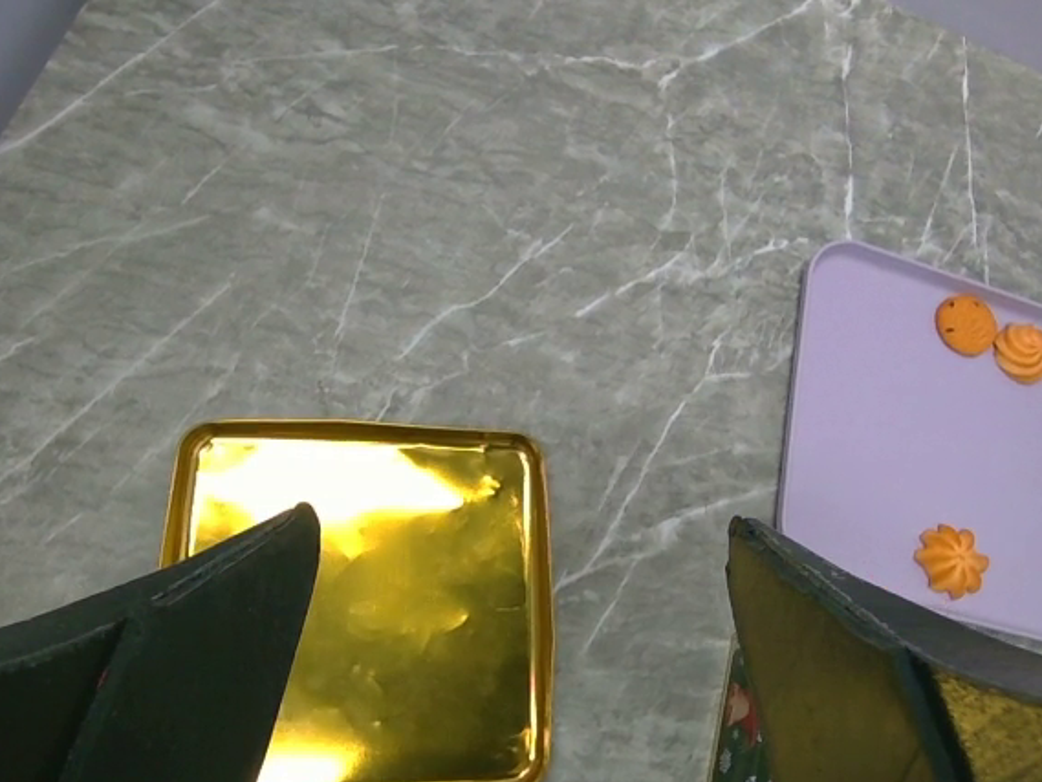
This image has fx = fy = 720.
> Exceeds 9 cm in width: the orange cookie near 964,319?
no
